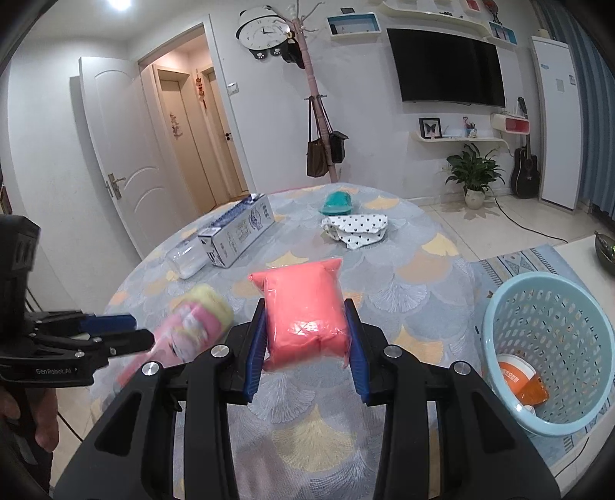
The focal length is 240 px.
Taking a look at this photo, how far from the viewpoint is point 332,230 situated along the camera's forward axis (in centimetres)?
31.9

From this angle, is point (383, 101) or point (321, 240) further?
point (383, 101)

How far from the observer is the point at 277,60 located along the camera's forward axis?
134.9 centimetres

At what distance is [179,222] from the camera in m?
2.105

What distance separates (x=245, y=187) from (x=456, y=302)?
140.05 inches

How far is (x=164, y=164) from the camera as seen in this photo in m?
1.916

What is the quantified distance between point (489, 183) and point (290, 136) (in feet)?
6.144

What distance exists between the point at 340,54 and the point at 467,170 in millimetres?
1352

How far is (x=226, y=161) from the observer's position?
10.652 ft

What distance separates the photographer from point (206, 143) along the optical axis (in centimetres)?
298.7

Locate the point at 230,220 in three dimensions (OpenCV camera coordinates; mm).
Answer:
(-112, -44, 328)

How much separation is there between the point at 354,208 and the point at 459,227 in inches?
60.91

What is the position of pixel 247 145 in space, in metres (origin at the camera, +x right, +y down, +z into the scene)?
(-0.496, -0.862, 1.755)

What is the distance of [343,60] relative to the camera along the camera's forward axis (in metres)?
1.327

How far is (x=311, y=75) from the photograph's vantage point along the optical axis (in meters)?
1.239

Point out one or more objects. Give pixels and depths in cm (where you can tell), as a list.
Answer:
- dotted cloth (359, 227): 30.0 cm
- orange wrapper (523, 381)
- milk carton (238, 231): 34.3 cm
- teal case (337, 203): 35.9 cm
- coral-red plastic packet (304, 312): 10.4 cm
- clear bottle (186, 262)

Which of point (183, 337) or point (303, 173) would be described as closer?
point (183, 337)

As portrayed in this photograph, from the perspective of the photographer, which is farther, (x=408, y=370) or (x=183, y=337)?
(x=183, y=337)
